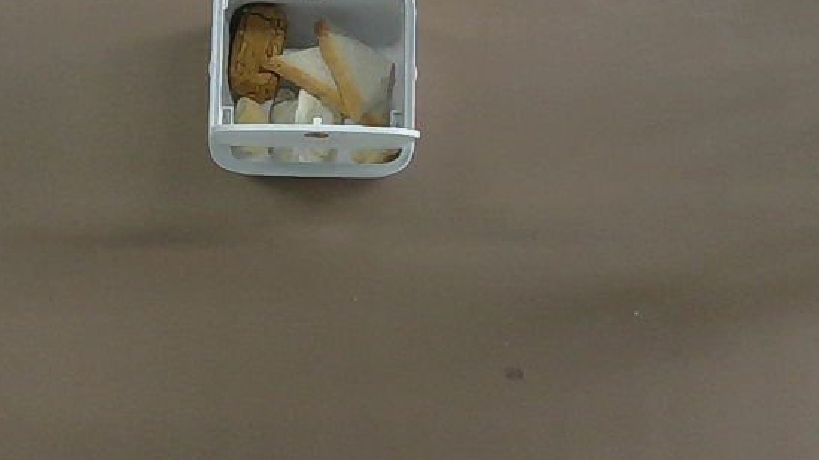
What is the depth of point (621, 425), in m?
0.85
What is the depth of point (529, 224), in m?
0.87
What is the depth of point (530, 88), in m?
0.88
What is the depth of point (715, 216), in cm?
86.6
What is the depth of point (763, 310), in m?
0.86
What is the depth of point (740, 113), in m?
0.88
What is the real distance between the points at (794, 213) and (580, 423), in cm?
25.4
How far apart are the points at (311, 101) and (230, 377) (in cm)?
23.9
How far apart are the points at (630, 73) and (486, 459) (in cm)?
34.8
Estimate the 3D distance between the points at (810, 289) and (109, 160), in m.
0.60
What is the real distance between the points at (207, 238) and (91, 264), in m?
0.10
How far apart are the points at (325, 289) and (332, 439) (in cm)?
12.3
